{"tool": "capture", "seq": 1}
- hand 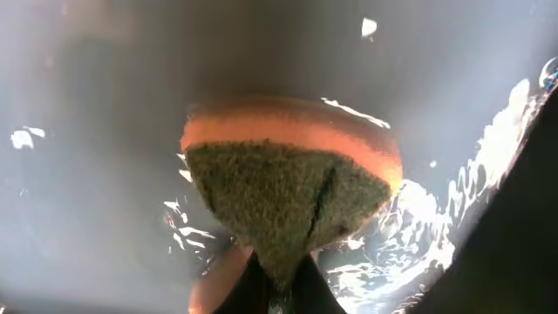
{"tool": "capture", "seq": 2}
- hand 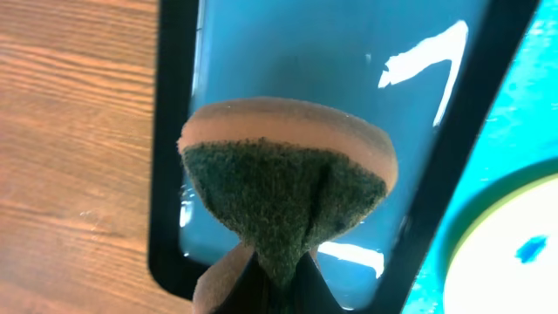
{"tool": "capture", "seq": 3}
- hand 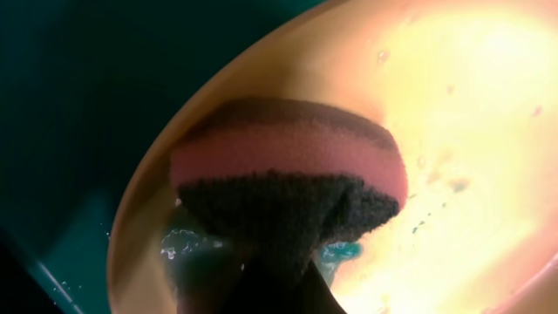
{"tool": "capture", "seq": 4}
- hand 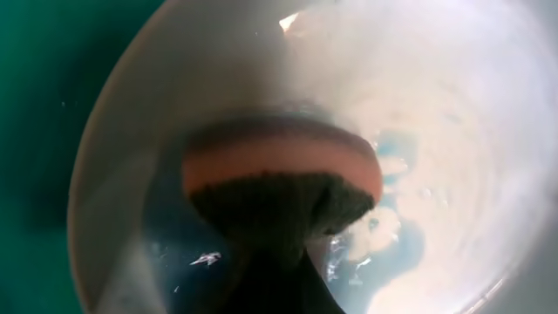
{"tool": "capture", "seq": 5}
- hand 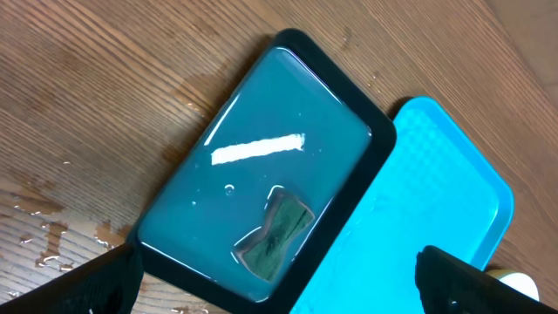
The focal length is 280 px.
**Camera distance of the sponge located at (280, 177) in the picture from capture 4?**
8 cm

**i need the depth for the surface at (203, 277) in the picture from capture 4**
9 cm

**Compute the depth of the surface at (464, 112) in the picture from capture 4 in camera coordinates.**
9 cm

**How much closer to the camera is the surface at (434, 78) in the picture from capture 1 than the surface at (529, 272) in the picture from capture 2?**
12 cm

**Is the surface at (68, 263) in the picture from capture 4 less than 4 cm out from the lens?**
no

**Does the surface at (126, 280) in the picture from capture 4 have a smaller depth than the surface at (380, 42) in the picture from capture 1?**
no

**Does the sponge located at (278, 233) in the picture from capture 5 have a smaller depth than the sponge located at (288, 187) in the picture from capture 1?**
no

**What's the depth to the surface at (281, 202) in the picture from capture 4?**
8 cm

